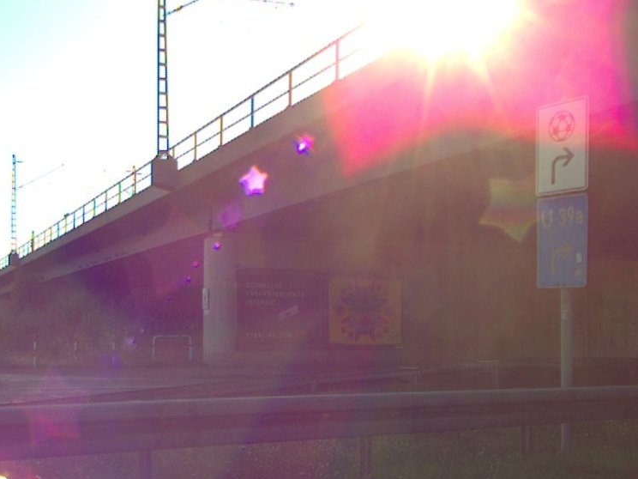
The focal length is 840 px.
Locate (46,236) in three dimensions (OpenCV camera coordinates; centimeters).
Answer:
(-1776, -32, 5354)

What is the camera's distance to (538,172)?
373 inches

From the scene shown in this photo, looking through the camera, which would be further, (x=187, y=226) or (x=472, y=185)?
(x=187, y=226)

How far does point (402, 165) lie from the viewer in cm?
2097

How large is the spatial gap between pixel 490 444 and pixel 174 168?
2265 cm

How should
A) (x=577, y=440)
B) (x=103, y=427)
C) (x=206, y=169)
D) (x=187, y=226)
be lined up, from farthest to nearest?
(x=187, y=226) > (x=206, y=169) > (x=577, y=440) > (x=103, y=427)

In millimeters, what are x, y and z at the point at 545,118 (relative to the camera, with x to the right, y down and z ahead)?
(2272, -1176, 9445)

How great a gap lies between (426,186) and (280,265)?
814 centimetres

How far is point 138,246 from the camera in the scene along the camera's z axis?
42.3 metres

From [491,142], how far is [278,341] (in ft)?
48.5

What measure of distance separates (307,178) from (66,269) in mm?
41365

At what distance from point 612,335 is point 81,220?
87.1 feet

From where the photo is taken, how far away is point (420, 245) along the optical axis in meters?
36.1

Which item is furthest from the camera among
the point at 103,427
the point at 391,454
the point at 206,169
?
the point at 206,169

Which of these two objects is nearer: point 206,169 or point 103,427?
point 103,427

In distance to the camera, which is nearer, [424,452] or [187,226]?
[424,452]

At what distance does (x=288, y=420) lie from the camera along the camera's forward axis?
5875 millimetres

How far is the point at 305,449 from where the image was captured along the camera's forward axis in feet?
25.4

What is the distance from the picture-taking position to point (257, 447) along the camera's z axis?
7903 millimetres

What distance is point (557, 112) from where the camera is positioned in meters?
9.40

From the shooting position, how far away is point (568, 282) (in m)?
41.0

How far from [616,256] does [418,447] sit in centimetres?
3719

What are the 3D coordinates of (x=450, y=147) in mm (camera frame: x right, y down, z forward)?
(2692, -1850, 18992)
